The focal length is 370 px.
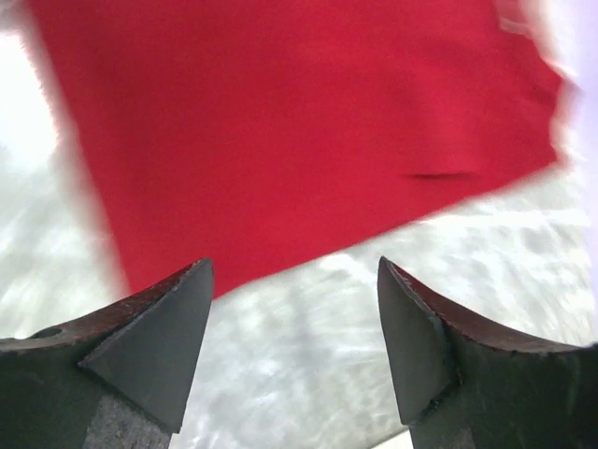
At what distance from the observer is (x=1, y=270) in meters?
0.242

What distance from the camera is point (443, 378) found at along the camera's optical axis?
0.250 ft

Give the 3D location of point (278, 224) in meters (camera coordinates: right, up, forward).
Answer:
(-0.021, -0.002, 0.283)

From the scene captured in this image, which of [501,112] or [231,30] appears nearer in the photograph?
[231,30]

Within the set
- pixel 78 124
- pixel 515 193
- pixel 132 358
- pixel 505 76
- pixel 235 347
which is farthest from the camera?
pixel 515 193

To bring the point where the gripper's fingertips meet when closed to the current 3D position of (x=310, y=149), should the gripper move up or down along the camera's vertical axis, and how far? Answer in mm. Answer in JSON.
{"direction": "up", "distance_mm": 74}

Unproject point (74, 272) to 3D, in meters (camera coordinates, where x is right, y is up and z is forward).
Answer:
(-0.162, -0.035, 0.254)

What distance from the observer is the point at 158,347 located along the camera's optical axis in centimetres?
9.7

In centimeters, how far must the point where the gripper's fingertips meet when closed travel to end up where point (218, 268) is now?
14.0

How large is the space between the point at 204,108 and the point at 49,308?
176mm

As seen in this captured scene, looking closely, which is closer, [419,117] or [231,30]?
[231,30]

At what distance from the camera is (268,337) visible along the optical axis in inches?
11.74

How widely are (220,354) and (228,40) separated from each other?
0.235 meters

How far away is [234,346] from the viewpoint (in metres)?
0.292

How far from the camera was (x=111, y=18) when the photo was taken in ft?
0.777

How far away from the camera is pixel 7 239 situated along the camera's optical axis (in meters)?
0.241

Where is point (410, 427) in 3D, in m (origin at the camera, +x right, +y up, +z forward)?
(0.029, -0.057, 0.102)

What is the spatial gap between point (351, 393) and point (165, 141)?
0.260m

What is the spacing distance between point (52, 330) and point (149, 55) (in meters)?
0.219

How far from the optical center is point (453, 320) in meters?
0.085

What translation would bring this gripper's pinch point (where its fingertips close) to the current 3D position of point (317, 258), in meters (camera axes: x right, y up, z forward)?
(0.014, -0.011, 0.152)

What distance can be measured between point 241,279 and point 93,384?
21.4 cm

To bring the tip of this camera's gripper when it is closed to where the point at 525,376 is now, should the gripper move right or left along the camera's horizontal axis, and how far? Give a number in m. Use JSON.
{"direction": "right", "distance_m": 0.034}

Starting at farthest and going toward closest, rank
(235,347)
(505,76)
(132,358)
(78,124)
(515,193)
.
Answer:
(515,193), (505,76), (235,347), (78,124), (132,358)

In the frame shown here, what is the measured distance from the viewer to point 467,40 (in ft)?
0.998

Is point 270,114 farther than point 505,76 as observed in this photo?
No

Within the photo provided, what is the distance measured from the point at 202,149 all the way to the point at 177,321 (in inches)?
6.91
